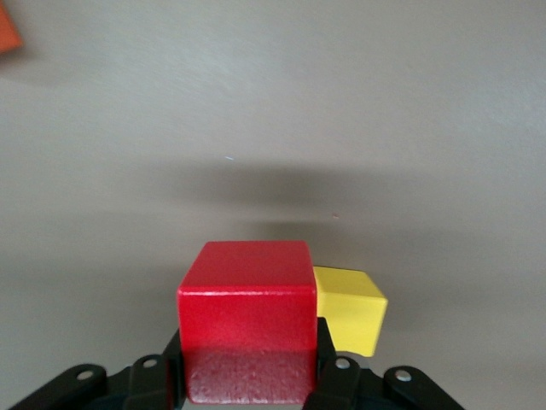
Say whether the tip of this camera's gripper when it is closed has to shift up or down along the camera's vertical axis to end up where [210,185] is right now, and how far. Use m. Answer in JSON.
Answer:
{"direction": "up", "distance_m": 0.080}

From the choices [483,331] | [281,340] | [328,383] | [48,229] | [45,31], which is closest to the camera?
[328,383]

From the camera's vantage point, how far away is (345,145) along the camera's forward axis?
25.5 cm

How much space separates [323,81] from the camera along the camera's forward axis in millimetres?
242

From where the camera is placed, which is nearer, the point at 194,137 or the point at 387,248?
the point at 194,137

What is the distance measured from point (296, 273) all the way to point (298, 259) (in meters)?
0.01

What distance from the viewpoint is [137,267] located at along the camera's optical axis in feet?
0.87

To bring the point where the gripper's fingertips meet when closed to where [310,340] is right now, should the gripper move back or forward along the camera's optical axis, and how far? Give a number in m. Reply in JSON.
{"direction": "back", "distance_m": 0.040}

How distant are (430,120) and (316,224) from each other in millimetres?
120

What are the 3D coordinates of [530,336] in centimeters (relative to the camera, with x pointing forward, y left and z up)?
(31.5, -24.4, -12.2)

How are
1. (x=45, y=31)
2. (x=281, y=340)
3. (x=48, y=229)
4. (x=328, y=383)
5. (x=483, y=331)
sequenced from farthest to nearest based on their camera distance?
1. (x=483, y=331)
2. (x=48, y=229)
3. (x=45, y=31)
4. (x=281, y=340)
5. (x=328, y=383)

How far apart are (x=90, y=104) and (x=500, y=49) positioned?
11.96 inches

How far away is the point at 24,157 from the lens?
23.8 cm

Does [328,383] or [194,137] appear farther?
[194,137]

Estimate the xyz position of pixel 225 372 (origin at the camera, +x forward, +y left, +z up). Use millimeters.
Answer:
(126, 19, -63)

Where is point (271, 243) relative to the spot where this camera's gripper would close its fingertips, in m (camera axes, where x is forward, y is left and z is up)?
(0.003, -0.008, 0.045)

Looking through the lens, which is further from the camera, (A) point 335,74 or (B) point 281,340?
(A) point 335,74

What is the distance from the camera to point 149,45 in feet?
0.74

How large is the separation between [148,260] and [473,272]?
28.0cm

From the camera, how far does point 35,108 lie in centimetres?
23.0

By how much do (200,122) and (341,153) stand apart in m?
0.11

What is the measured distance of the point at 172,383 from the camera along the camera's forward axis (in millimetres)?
119

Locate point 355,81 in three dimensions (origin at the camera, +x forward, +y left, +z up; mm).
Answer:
(243, -59, 94)

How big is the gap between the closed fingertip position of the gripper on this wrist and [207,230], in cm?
11.7

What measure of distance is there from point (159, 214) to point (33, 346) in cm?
15.9

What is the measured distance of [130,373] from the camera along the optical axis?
0.11 m

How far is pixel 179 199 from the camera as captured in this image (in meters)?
0.26
